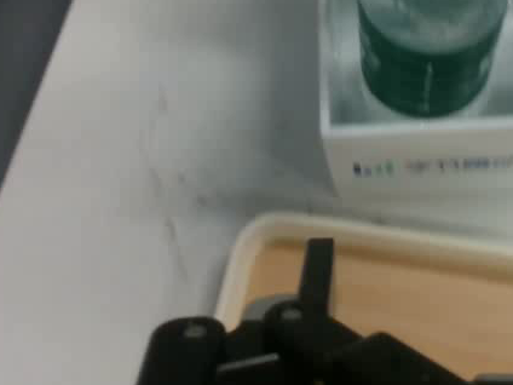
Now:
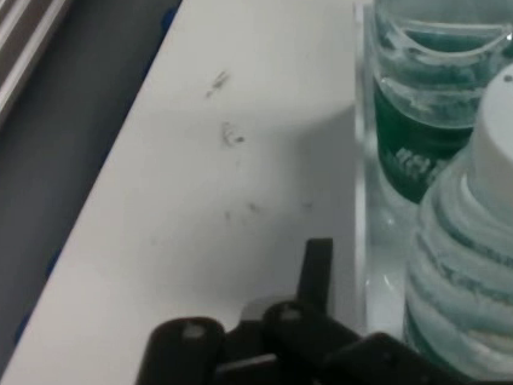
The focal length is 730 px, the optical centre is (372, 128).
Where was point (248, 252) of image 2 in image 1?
[231, 1]
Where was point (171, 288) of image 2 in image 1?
[167, 31]
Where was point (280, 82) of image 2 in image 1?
out of view
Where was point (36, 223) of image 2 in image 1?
[40, 14]
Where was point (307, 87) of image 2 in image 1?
out of view
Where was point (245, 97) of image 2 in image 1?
out of view
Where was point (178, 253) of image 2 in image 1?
[171, 3]
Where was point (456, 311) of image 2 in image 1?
out of view
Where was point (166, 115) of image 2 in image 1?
out of view
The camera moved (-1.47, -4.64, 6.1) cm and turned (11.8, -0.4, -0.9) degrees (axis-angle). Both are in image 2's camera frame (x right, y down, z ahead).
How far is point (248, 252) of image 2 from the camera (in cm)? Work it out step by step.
Match in image 1: (231, 1)
Lens distortion: small
Corrected for the turn = (231, 1) rotated by (-11.8, 0.4, 0.9) degrees = (239, 151)
Parallax in y = 151 − 252 = -101 px
Pixels from centre = 151 − 128 = 23 px
Depth = (focal length × move down − pixels from centre × move ahead) / parallax = (730 × (-4.64) − 23 × 6.1) / (-101) = (-3387.2 − 140.3) / (-101) = -3527.5 / (-101) = 34.9 cm
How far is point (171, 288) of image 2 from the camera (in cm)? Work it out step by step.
Match in image 1: (167, 31)
Lens distortion: small
Corrected for the turn = (167, 31) rotated by (-11.8, 0.4, 0.9) degrees = (174, 179)
Parallax in y = 179 − 288 = -109 px
Pixels from centre = 179 − 128 = 51 px
Depth = (focal length × move down − pixels from centre × move ahead) / parallax = (730 × (-4.64) − 51 × 6.1) / (-109) = (-3387.2 − 311.1) / (-109) = -3698.3 / (-109) = 33.9 cm
